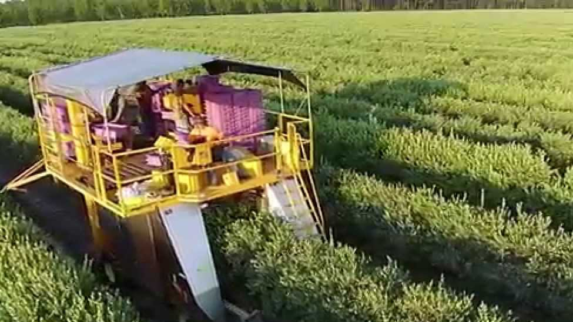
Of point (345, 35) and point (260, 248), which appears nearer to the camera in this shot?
point (260, 248)

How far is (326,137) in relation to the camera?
11.2 metres

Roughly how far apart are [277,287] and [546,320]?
2.59 m

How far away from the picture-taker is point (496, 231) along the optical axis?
23.4 feet

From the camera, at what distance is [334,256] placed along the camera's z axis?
20.8 feet

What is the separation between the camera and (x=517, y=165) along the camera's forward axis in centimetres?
894

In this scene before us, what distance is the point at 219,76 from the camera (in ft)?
28.6

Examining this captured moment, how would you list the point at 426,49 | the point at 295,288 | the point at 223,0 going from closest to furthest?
the point at 295,288 → the point at 426,49 → the point at 223,0

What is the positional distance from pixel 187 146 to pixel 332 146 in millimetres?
4582

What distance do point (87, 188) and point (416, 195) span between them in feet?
12.4

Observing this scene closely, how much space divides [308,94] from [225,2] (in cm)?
6883

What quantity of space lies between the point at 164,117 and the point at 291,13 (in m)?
64.2

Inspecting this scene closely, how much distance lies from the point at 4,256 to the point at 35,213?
13.4 feet

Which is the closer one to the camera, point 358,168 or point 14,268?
point 14,268

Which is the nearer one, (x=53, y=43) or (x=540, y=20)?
(x=53, y=43)

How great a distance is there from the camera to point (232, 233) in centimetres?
723

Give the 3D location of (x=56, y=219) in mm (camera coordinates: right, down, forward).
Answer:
(-3409, 865, 10008)

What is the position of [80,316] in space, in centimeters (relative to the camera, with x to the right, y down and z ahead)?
(-161, 121, 527)

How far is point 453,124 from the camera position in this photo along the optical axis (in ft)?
39.4

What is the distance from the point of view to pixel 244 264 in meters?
6.89

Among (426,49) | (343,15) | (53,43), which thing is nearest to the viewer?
(426,49)

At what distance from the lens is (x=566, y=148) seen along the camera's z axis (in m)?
10.2

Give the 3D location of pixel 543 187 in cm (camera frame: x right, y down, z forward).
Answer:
(320, 33, 840)
